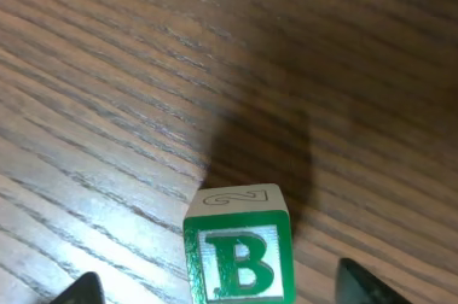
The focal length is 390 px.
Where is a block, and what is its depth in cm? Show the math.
Pixel: (237, 217)
Edges: (186, 253), (290, 244)
Apparent span = √((290 - 186)² + (253 - 244)²) = 104 px
Physical span ≈ 2.9 cm
Distance from the camera = focal length · physical span / apparent span = 390 · 2.9 / 104 = 10.9 cm
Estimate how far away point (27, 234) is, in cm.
15.1
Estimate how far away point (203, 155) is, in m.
0.139
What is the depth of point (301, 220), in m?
0.140
